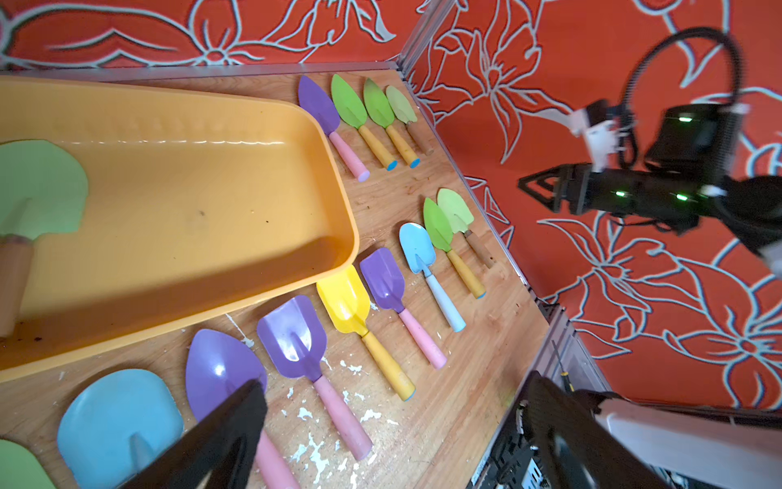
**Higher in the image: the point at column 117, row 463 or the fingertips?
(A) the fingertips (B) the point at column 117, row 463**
A

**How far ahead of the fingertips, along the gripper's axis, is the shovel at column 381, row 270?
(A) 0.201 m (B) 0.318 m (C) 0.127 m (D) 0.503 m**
B

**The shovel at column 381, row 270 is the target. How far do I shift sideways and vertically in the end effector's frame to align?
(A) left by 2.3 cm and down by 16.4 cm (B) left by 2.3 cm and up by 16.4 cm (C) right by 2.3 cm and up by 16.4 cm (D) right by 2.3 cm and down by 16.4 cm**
A

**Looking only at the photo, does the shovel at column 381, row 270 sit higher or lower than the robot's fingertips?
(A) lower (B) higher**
B

